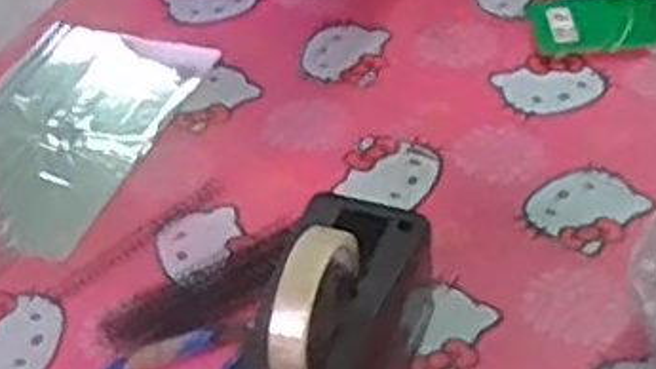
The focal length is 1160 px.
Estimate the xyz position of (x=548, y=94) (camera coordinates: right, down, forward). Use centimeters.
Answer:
(17.5, -7.2, 93.0)

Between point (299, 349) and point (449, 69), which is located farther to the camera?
point (449, 69)

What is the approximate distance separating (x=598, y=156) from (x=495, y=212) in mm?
97

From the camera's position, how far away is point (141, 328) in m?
0.772

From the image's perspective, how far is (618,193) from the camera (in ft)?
2.736

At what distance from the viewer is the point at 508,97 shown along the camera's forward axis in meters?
0.931

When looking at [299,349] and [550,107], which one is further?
[550,107]

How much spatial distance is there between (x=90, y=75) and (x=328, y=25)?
0.213 metres

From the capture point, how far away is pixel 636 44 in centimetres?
96.5

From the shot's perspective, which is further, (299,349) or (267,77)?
(267,77)

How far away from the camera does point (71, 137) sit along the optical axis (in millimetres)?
933

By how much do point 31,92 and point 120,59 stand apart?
86mm

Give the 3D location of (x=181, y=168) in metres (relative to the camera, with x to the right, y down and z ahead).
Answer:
(-0.112, -0.012, 0.884)

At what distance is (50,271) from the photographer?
816mm

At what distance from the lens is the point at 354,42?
3.297 ft

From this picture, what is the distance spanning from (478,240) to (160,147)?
0.263 m

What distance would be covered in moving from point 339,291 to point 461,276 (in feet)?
0.507

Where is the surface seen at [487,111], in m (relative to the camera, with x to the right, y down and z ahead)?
(0.126, -0.058, 0.920)

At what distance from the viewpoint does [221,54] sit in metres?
1.006

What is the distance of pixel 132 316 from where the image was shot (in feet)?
2.559

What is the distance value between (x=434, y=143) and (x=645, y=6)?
24.9 centimetres
